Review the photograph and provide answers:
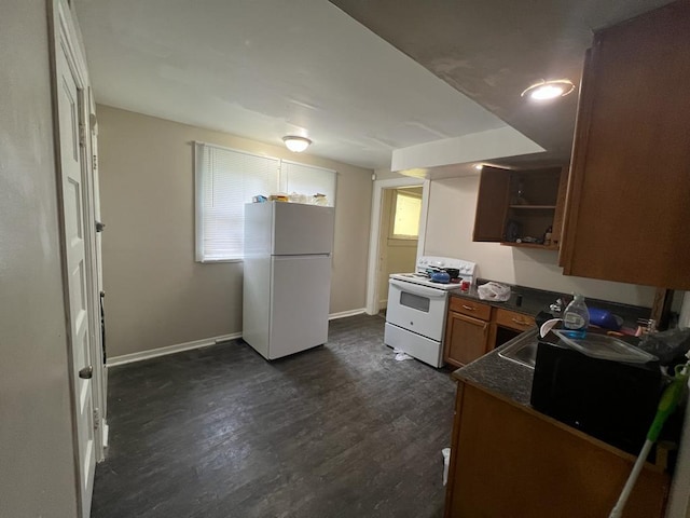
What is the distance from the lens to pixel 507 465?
1166 millimetres

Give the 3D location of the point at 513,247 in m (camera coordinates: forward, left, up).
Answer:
(2.98, -1.72, 0.12)

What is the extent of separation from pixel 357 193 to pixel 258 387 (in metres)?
2.91

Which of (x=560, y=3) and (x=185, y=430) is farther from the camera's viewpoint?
(x=185, y=430)

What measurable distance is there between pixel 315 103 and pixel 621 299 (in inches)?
115

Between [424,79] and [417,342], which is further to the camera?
[417,342]

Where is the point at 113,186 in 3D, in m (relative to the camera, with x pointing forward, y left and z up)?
(2.51, 1.98, 0.62)

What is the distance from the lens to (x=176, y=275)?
293 centimetres

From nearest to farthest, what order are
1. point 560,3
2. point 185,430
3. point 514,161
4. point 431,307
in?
point 560,3, point 185,430, point 514,161, point 431,307

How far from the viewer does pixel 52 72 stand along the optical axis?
0.78 meters

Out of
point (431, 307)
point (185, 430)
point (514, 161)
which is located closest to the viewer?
point (185, 430)

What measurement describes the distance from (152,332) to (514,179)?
3.82 m

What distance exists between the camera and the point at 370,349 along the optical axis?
11.0 feet

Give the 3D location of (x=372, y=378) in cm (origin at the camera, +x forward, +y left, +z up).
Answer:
(273, -26, -111)

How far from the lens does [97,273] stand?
1.67m

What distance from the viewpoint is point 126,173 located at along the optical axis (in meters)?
2.55

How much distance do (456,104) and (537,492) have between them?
210cm

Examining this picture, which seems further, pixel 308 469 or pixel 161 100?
pixel 161 100

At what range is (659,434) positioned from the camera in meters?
0.81

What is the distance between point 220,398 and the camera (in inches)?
90.4

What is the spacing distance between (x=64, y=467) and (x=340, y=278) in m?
3.63

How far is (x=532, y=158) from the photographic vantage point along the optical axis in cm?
236

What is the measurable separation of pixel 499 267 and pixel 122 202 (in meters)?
3.67
